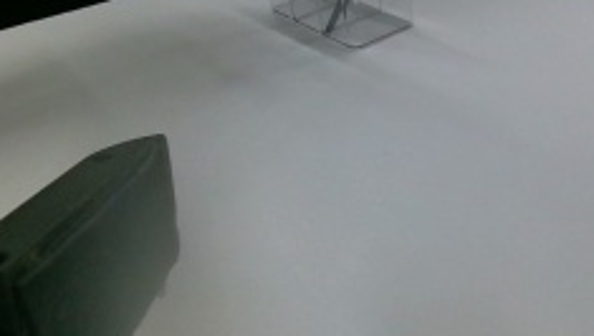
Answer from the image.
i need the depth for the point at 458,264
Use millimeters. 215mm
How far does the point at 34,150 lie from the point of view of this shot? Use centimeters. 35cm
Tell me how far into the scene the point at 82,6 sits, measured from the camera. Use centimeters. 83cm
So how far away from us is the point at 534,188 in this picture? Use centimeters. 24cm
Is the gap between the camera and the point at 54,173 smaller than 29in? yes
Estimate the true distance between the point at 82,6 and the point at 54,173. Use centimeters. 59cm
